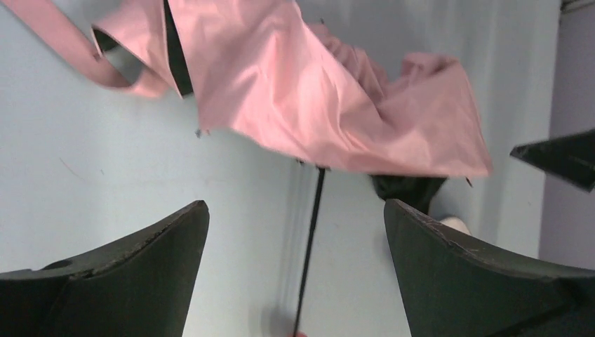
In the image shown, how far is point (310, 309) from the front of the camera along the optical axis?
1.393 ft

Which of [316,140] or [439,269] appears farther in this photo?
[316,140]

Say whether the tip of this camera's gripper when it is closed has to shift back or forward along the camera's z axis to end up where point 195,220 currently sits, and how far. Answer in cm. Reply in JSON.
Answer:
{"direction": "back", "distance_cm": 2.1}

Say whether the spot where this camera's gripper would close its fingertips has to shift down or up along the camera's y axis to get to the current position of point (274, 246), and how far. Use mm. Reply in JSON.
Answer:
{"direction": "down", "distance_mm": 83}

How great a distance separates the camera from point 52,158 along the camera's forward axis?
0.287 metres

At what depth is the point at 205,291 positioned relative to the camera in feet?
1.178

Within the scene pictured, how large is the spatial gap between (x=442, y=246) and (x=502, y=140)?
62.6cm

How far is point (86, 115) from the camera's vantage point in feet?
0.975

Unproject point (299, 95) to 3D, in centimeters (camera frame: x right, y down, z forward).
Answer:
(-0.1, -6.9, 28.6)

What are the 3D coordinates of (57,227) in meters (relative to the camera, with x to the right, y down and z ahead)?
(-0.237, 0.057, 0.292)

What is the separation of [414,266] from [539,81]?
0.744 metres

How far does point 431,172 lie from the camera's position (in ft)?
1.158

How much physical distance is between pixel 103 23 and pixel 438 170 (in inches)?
14.56

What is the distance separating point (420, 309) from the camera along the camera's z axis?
0.347 ft

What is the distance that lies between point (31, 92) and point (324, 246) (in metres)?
0.369

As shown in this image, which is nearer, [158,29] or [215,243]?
[158,29]

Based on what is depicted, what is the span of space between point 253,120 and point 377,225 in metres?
0.287

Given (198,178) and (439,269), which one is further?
(198,178)

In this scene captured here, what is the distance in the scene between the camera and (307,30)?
0.261 meters

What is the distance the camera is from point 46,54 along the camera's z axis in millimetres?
281

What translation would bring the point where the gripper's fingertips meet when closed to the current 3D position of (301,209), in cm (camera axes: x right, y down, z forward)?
(0.4, 3.6, 25.9)

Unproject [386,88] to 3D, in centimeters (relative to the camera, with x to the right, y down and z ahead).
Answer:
(10.3, -9.5, 35.5)

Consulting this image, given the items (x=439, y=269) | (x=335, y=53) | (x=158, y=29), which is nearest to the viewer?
(x=439, y=269)

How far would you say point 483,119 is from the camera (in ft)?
1.850

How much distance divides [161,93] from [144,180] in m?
0.094

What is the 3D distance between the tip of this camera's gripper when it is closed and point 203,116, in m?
0.164

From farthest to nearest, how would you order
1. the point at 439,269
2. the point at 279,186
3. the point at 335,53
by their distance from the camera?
the point at 279,186
the point at 335,53
the point at 439,269
